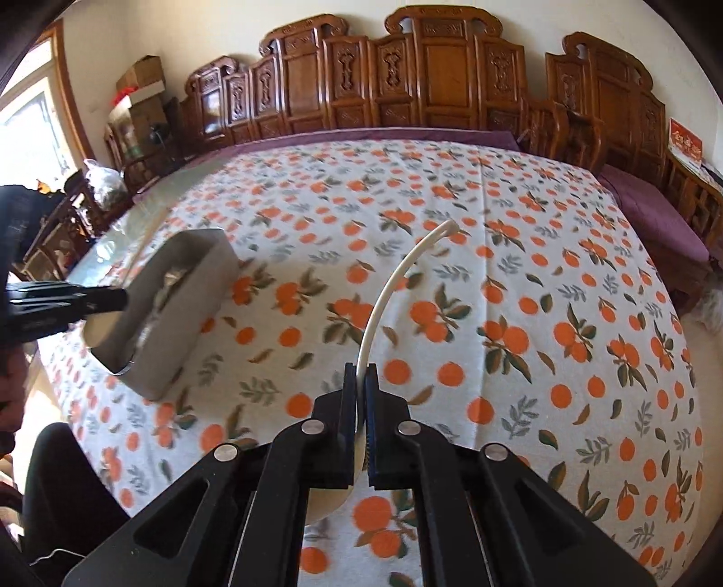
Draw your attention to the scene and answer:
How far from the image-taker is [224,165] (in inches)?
27.16

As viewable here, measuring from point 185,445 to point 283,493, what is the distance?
0.660 ft

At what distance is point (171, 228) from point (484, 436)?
24.32 inches

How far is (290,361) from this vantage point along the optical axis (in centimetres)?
23.0

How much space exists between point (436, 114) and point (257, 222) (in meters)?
1.046

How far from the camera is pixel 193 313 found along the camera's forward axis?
252mm

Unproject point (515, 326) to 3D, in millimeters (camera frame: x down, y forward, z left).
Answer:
(19, 220, -138)

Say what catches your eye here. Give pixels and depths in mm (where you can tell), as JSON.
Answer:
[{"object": "purple cushion", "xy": [655, 216]}, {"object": "orange-print cloth", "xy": [519, 317], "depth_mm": 225}, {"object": "tray", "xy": [180, 312], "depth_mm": 234}]

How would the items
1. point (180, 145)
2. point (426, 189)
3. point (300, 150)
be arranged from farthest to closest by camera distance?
point (180, 145) → point (300, 150) → point (426, 189)

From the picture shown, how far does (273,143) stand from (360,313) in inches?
50.42

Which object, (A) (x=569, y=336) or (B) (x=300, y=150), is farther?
(B) (x=300, y=150)

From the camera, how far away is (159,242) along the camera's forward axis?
1.433 feet

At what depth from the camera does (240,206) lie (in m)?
0.454

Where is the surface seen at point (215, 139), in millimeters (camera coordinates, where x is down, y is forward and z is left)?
(-1086, 1408, 945)

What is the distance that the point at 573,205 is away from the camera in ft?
1.114

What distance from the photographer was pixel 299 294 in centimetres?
28.1

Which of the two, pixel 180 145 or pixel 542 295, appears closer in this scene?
pixel 542 295

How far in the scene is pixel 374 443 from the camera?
0.076 metres
